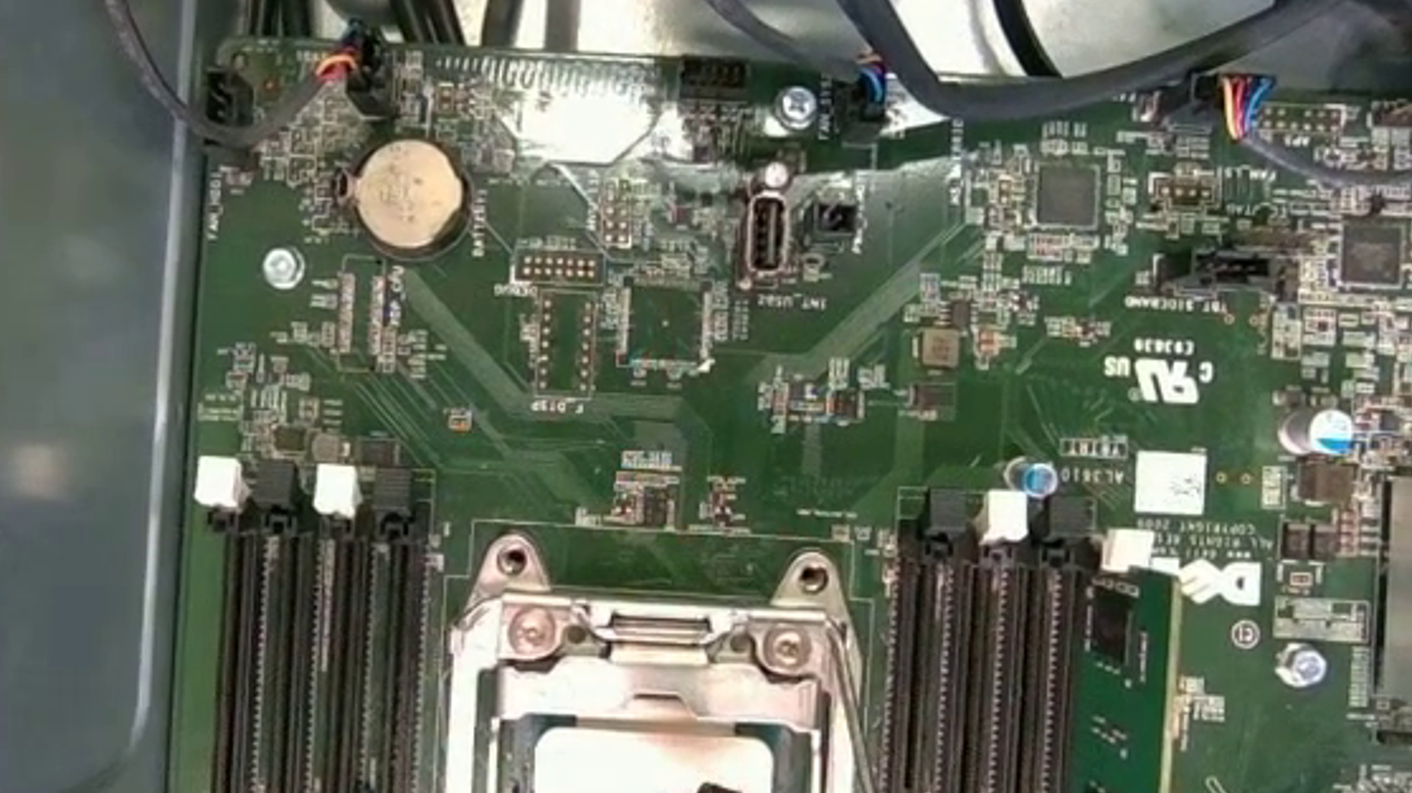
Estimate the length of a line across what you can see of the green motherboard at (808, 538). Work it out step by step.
Physical size: about 22.8 cm
Opposite edges: (186, 538), (1395, 538)
Size in the image = 1395 - 186 = 1209 px
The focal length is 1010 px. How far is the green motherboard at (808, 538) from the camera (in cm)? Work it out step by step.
Depth = focal length * physical size / size in the image = 1010 * 22.8 / 1209 = 19.0 cm
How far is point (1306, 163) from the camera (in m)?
0.176
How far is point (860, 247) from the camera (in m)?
0.190
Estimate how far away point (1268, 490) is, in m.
0.189
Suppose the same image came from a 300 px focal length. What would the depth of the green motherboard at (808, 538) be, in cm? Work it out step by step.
Depth = focal length * physical size / size in the image = 300 * 22.8 / 1209 = 5.7 cm
